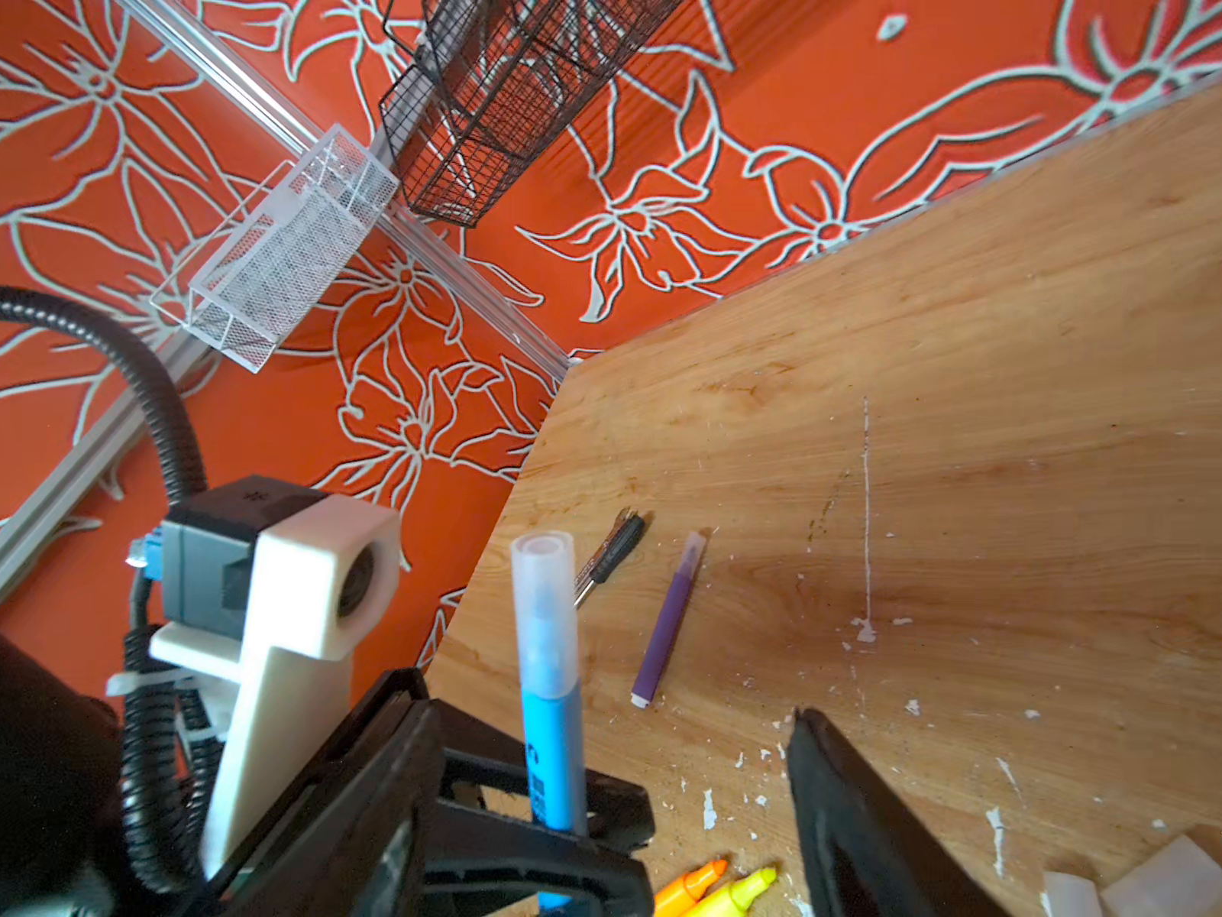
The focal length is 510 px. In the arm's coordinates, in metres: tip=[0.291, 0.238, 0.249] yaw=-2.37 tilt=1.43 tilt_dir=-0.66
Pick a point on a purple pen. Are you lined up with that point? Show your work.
Purple pen: pixel (668, 627)
Spot straight below the gripper: below the image
Offset right in the image ≈ -0.150 m
Offset up in the image ≈ 0.194 m
Image right, in the arm's axes = (cos(yaw), sin(yaw)) = (cos(-2.37), sin(-2.37)) = (-0.717, -0.697)
Image up, in the arm's axes = (-sin(yaw), cos(yaw)) = (0.697, -0.717)
Move = offset right × image right + offset up × image up = -0.150 × (-0.717, -0.697) + 0.194 × (0.697, -0.717) = (0.243, -0.035) m
Target = tip + move = (0.291, 0.238) + (0.243, -0.035) = (0.534, 0.203) m
Length of the move = √(0.243² + (-0.035)²) = 0.246 m
Lined up (within 0.02 m)? 0.246 ≥ 0.02, so no
